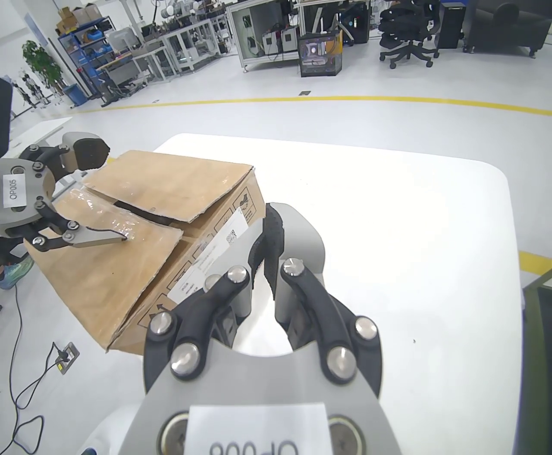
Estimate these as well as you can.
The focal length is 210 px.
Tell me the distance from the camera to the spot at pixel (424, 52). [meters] 2.24
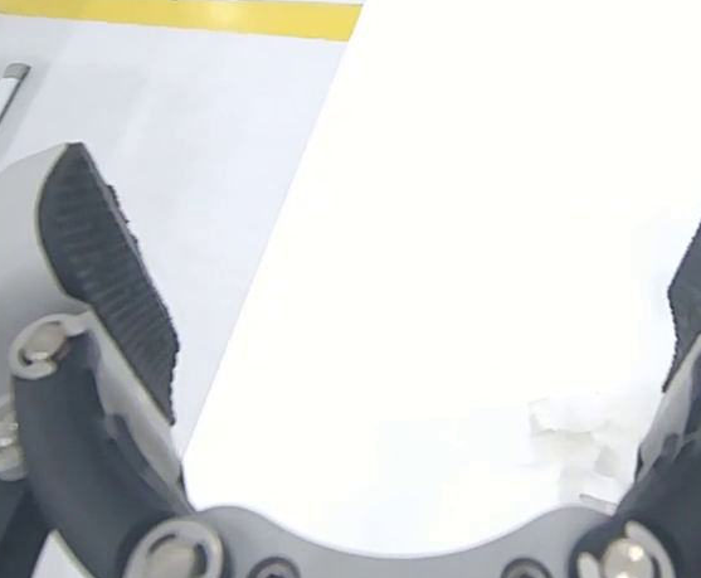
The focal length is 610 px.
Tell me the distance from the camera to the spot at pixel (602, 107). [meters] 0.42
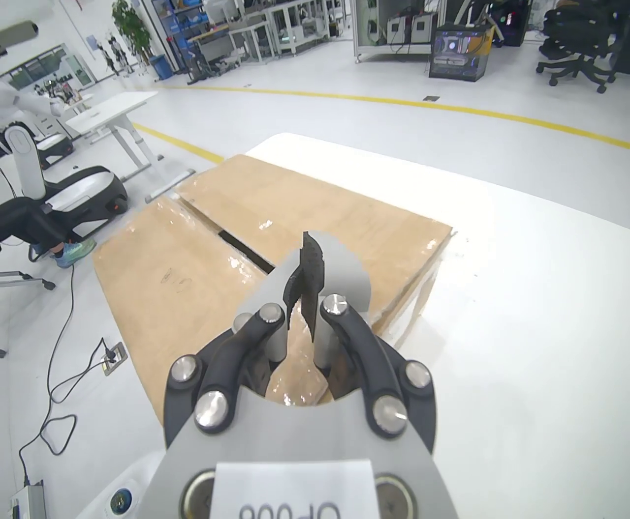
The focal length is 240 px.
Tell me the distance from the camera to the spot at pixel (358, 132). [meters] 1.88
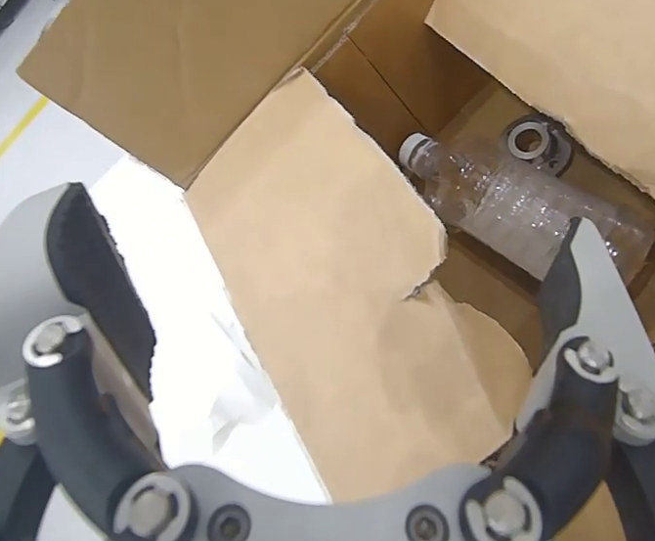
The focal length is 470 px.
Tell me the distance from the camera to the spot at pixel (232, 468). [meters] 0.44
